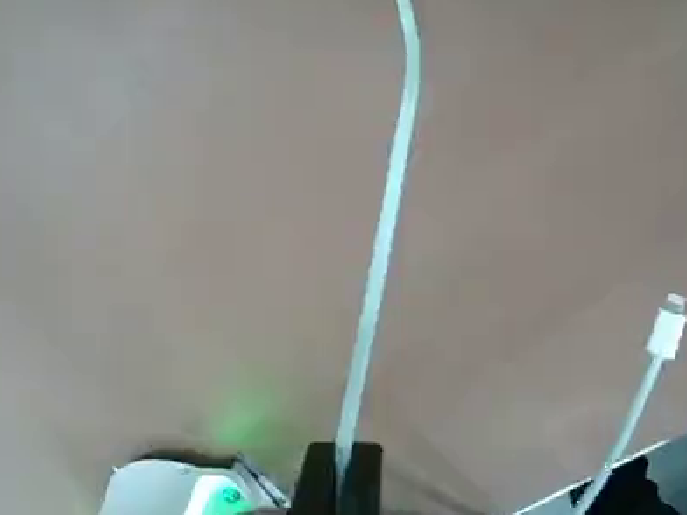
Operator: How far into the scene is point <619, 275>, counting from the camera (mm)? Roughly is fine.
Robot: 496 mm
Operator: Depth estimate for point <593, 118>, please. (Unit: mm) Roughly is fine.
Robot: 450 mm
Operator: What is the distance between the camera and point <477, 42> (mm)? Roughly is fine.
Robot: 443 mm
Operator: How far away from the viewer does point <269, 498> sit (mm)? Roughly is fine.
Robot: 658 mm
